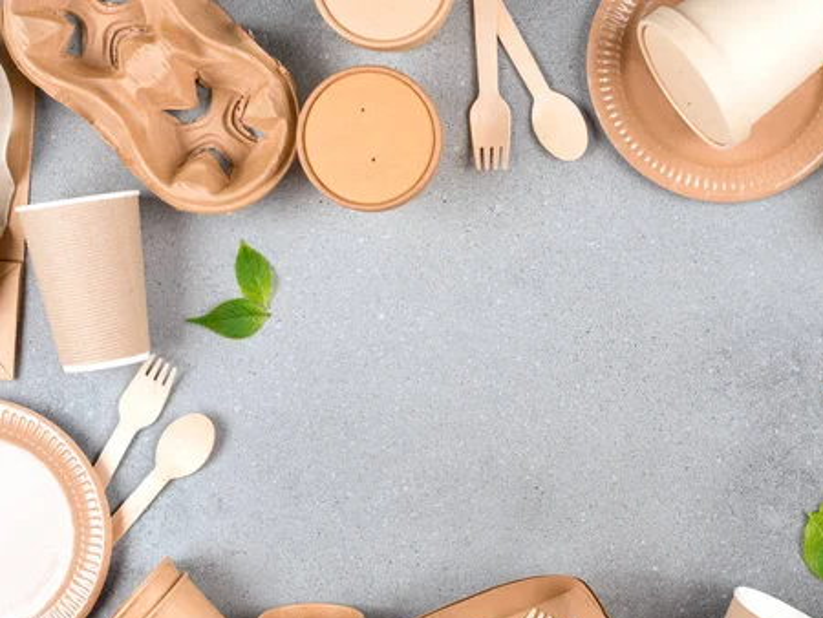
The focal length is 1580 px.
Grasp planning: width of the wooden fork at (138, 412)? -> 0.029 m
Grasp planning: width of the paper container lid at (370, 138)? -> 0.096 m
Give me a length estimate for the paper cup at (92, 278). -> 0.115 m
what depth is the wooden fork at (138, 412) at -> 1.128 m
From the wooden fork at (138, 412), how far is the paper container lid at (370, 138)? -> 0.266 m
